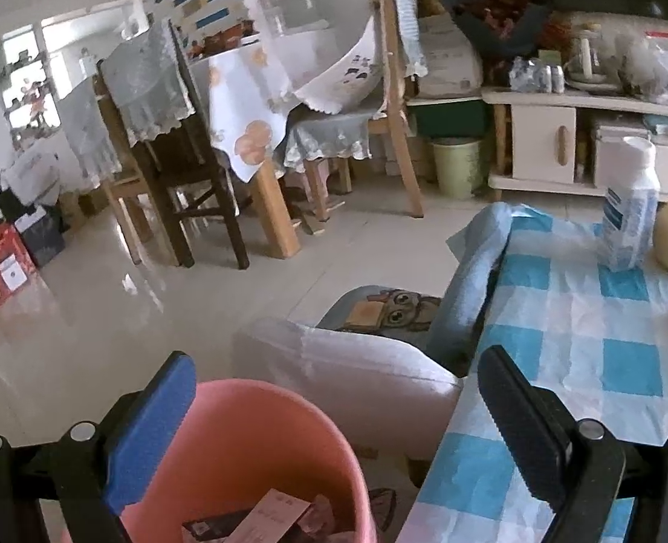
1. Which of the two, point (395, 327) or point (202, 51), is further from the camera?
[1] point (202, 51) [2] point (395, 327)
1
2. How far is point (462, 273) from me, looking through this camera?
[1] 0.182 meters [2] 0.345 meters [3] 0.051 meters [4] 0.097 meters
2
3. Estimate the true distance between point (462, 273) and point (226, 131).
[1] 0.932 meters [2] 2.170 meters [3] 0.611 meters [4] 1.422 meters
1
